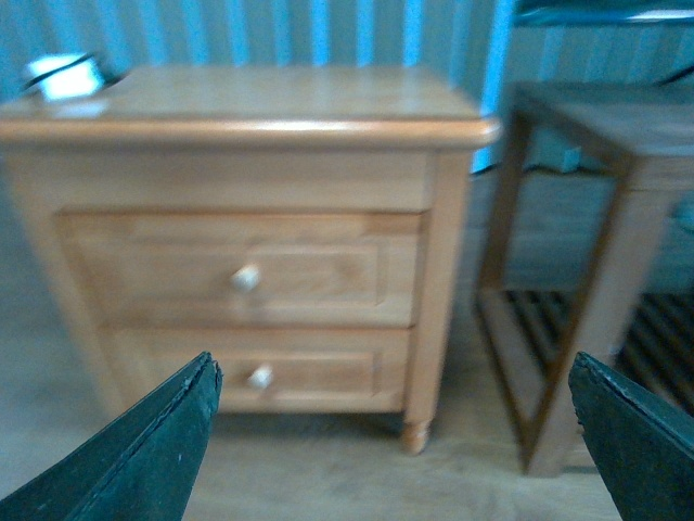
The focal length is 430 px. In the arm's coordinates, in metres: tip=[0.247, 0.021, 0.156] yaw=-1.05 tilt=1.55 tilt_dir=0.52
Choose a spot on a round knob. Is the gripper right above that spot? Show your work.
Round knob: pixel (246, 279)
Spot straight below the gripper: below the image
Offset right in the image ≈ -0.120 m
Offset up in the image ≈ 0.319 m
Image right, in the arm's axes = (cos(yaw), sin(yaw)) = (cos(-1.05), sin(-1.05)) = (0.498, -0.867)
Image up, in the arm's axes = (-sin(yaw), cos(yaw)) = (0.867, 0.498)
Move = offset right × image right + offset up × image up = -0.120 × (0.498, -0.867) + 0.319 × (0.867, 0.498) = (0.217, 0.263) m
Target = tip + move = (0.247, 0.021) + (0.217, 0.263) = (0.464, 0.284) m
Length of the move = √(0.217² + 0.263²) = 0.341 m
Lined up (within 0.02 m)? 0.341 ≥ 0.02, so no
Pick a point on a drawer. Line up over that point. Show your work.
Drawer: pixel (153, 270)
Spot straight below the gripper: below the image
Offset right in the image ≈ -0.223 m
Offset up in the image ≈ 0.323 m
Image right, in the arm's axes = (cos(yaw), sin(yaw)) = (cos(-1.05), sin(-1.05)) = (0.498, -0.867)
Image up, in the arm's axes = (-sin(yaw), cos(yaw)) = (0.867, 0.498)
Move = offset right × image right + offset up × image up = -0.223 × (0.498, -0.867) + 0.323 × (0.867, 0.498) = (0.169, 0.354) m
Target = tip + move = (0.247, 0.021) + (0.169, 0.354) = (0.416, 0.375) m
Length of the move = √(0.169² + 0.354²) = 0.392 m
Lined up already (within 0.02 m)? 0.392 ≥ 0.02, so no
